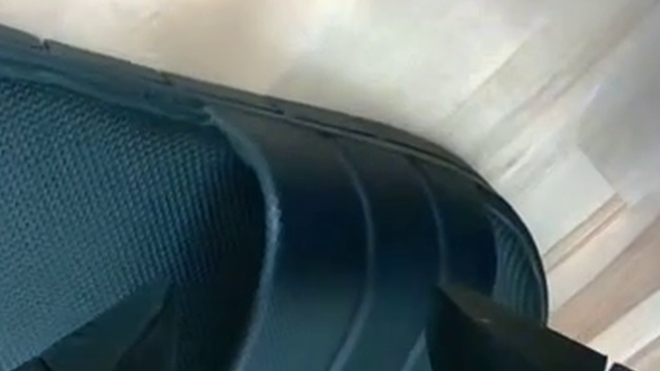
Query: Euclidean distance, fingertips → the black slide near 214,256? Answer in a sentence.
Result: I'd put it at 37mm.
